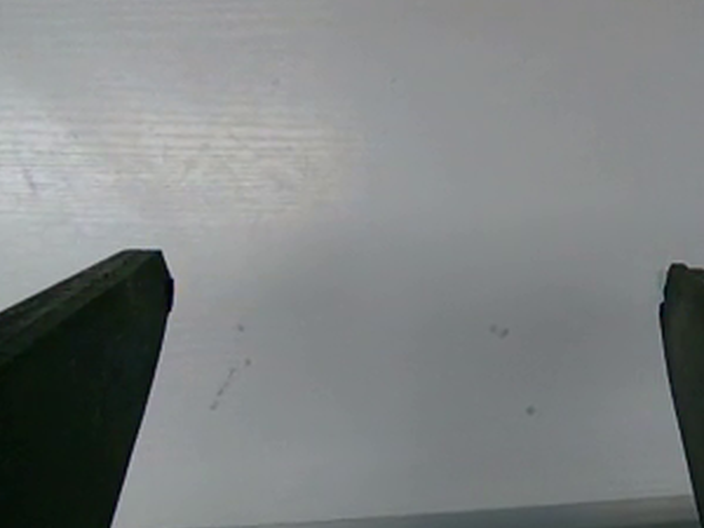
(1) Along the camera's viewing axis, how much farther is the spot at column 278, row 397 than the spot at column 55, row 468?
1) 44.8 cm 2) 21.8 cm 3) 64.3 cm 4) 31.2 cm
Solution: 4) 31.2 cm
(2) If you measured straight from the spot at column 540, row 149 to the spot at column 55, row 468 with a ruler, what would you get?
1) 34.4 cm 2) 56.0 cm
Solution: 1) 34.4 cm
(3) Estimate depth: the spot at column 432, row 160.
1) 24.4 cm 2) 42.6 cm
Solution: 2) 42.6 cm
